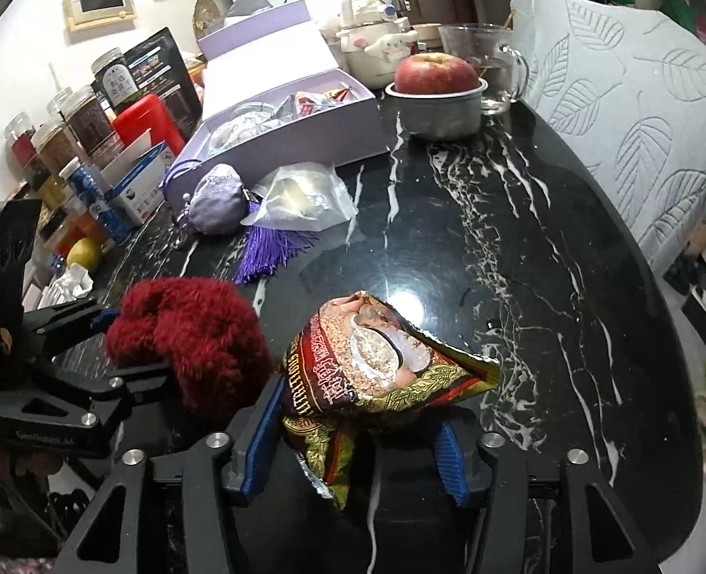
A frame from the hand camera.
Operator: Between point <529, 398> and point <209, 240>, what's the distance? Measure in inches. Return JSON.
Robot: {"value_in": 10.6}
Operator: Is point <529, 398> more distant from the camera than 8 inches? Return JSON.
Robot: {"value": false}
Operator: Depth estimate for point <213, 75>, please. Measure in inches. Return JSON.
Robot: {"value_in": 16.1}
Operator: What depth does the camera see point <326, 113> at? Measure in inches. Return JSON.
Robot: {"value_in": 9.0}
